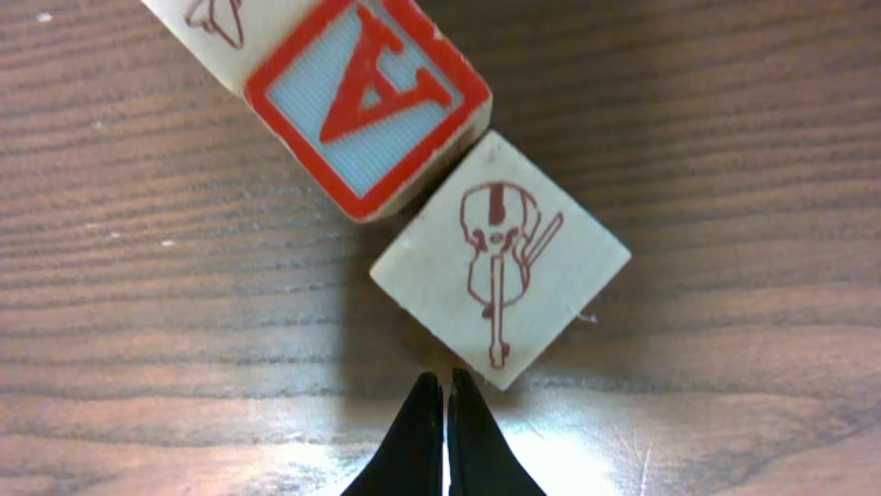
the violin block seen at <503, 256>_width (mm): 29
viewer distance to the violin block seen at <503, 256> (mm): 70
